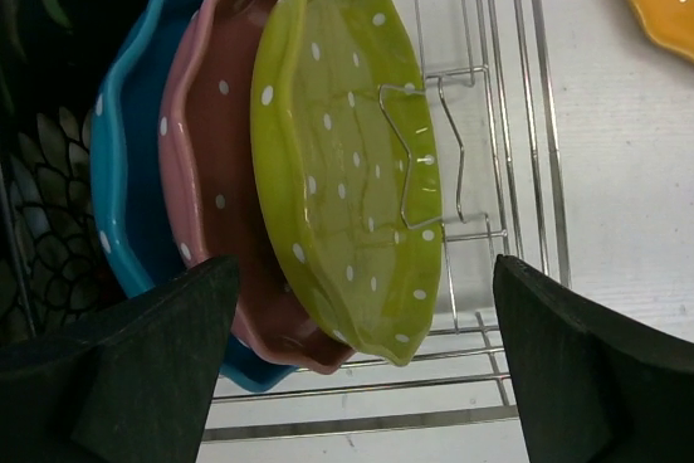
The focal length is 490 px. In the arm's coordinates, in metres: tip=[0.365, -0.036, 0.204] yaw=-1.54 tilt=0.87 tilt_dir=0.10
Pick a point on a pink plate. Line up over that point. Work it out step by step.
Pink plate: at (210, 191)
Spot straight below the gripper: (391, 237)
Offset right in the picture ≈ -0.060 m
Offset up in the picture ≈ 0.024 m
Picture right, in the arm's axes = (cos(yaw), sin(yaw)) = (cos(-1.54), sin(-1.54)) = (0.031, -1.000)
Picture up, in the arm's axes = (-sin(yaw), cos(yaw)) = (1.000, 0.031)
Move = offset right * picture right + offset up * picture up = -0.060 * (0.031, -1.000) + 0.024 * (1.000, 0.031) = (0.022, 0.061) m
New position = tip + move = (0.365, -0.036) + (0.022, 0.061) = (0.387, 0.025) m
Length of the move = sqrt(0.022^2 + 0.061^2) = 0.065 m
Already lined up (within 0.02 m)? 0.065 >= 0.02, so no
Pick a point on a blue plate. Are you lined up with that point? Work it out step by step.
Blue plate: at (135, 154)
Spot straight below the gripper: (391, 237)
Offset right in the picture ≈ -0.080 m
Offset up in the picture ≈ 0.036 m
Picture right, in the arm's axes = (cos(yaw), sin(yaw)) = (cos(-1.54), sin(-1.54)) = (0.031, -1.000)
Picture up, in the arm's axes = (-sin(yaw), cos(yaw)) = (1.000, 0.031)
Move = offset right * picture right + offset up * picture up = -0.080 * (0.031, -1.000) + 0.036 * (1.000, 0.031) = (0.034, 0.081) m
New position = tip + move = (0.365, -0.036) + (0.034, 0.081) = (0.399, 0.045) m
Length of the move = sqrt(0.034^2 + 0.081^2) = 0.088 m
Lined up (within 0.02 m)? 0.088 >= 0.02, so no
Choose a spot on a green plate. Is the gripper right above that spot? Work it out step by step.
Green plate: at (343, 154)
Spot straight below the gripper: (391, 237)
Offset right in the picture ≈ -0.019 m
Offset up in the picture ≈ 0.042 m
Picture right, in the arm's axes = (cos(yaw), sin(yaw)) = (cos(-1.54), sin(-1.54)) = (0.031, -1.000)
Picture up, in the arm's axes = (-sin(yaw), cos(yaw)) = (1.000, 0.031)
Move = offset right * picture right + offset up * picture up = -0.019 * (0.031, -1.000) + 0.042 * (1.000, 0.031) = (0.041, 0.020) m
New position = tip + move = (0.365, -0.036) + (0.041, 0.020) = (0.406, -0.016) m
Length of the move = sqrt(0.041^2 + 0.020^2) = 0.046 m
Lined up (within 0.02 m)? 0.046 >= 0.02, so no
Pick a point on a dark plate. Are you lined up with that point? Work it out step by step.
Dark plate: at (40, 154)
Spot straight below the gripper: (391, 237)
Offset right in the picture ≈ -0.117 m
Offset up in the picture ≈ 0.038 m
Picture right, in the arm's axes = (cos(yaw), sin(yaw)) = (cos(-1.54), sin(-1.54)) = (0.031, -1.000)
Picture up, in the arm's axes = (-sin(yaw), cos(yaw)) = (1.000, 0.031)
Move = offset right * picture right + offset up * picture up = -0.117 * (0.031, -1.000) + 0.038 * (1.000, 0.031) = (0.034, 0.118) m
New position = tip + move = (0.365, -0.036) + (0.034, 0.118) = (0.399, 0.082) m
Length of the move = sqrt(0.034^2 + 0.118^2) = 0.123 m
Lined up (within 0.02 m)? 0.123 >= 0.02, so no
